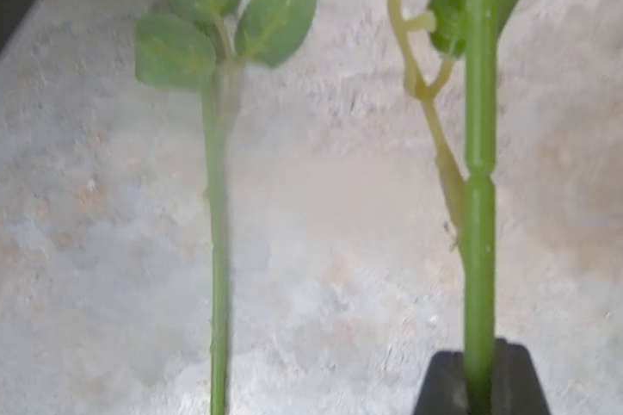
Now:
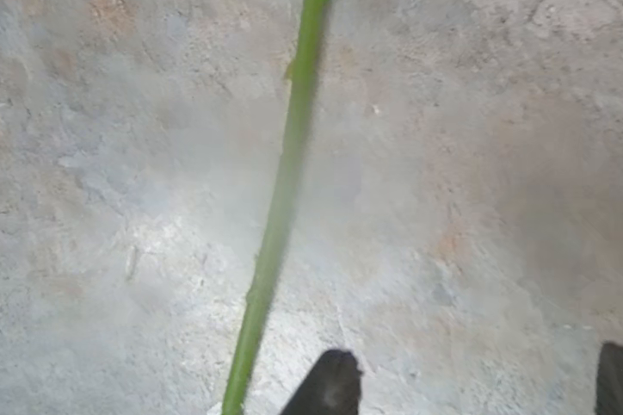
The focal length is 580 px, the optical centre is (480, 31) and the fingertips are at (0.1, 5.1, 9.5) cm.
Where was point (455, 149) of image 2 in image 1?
[325, 207]
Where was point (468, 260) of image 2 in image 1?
[350, 276]
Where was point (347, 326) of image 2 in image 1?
[282, 349]
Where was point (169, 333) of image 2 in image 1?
[167, 395]
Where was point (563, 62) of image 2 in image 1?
[379, 127]
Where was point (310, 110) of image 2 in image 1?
[226, 214]
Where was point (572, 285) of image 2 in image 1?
[422, 268]
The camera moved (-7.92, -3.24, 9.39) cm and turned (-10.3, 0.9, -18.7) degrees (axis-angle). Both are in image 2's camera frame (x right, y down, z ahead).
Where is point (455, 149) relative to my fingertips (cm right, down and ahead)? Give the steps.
In image 1: (325, 207)
Lens distortion: small
With the camera's turn undone = (325, 207) rotated by (10.3, -0.9, 18.7) degrees = (289, 42)
Parallax in x = 289 - 455 = -166 px
Pixels from centre = 289 - 480 = -191 px
Depth = (focal length * move right - pixels from centre * move ahead) / parallax = (580 * (-7.92) - (-191) * 9.39) / (-166) = (-4593.6 - (-1793.49)) / (-166) = -2800.11 / (-166) = 16.9 cm
Right of the camera ~ -0.7 cm
Down from the camera ~ 3.2 cm
From the fingertips = (right, down, depth) - fingertips = (-0.7, 3.2, 16.9) - (0.1, 5.1, 9.5) = (-0.8, -1.9, 7.4) cm
Is that point where the fingertips would close? no
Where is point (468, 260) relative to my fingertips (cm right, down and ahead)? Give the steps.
In image 1: (350, 276)
Lens distortion: small
With the camera's turn undone = (350, 276) rotated by (10.3, -0.9, 18.7) degrees = (295, 111)
Parallax in x = 295 - 468 = -173 px
Pixels from centre = 295 - 480 = -185 px
Depth = (focal length * move right - pixels from centre * move ahead) / parallax = (580 * (-7.92) - (-185) * 9.39) / (-173) = (-4593.6 - (-1737.15)) / (-173) = -2856.45 / (-173) = 16.5 cm
Right of the camera ~ -0.3 cm
Down from the camera ~ 6.1 cm
From the fingertips = (right, down, depth) - fingertips = (-0.3, 6.1, 16.5) - (0.1, 5.1, 9.5) = (-0.4, 1.0, 7.0) cm
Is that point where the fingertips would close? no
